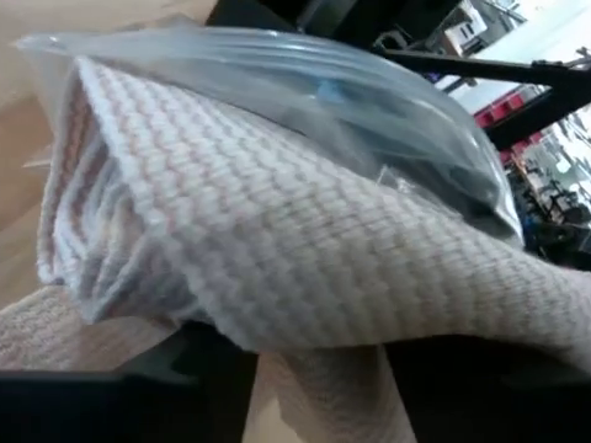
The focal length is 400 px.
Say which is nearer to the lens: the surface at (479, 324) or the surface at (387, 403).
A: the surface at (479, 324)
B: the surface at (387, 403)
A: the surface at (479, 324)
Less than 0.09 m from the camera: is that where the surface at (385, 263) is?
A: No
B: Yes
B: Yes
What's the camera's distance to the surface at (10, 156)?
A: 0.179 m
B: 0.113 m
B: 0.113 m
Could you estimate how far the surface at (420, 218) is from the camera?
A: 0.066 m
B: 0.036 m
A: 0.066 m
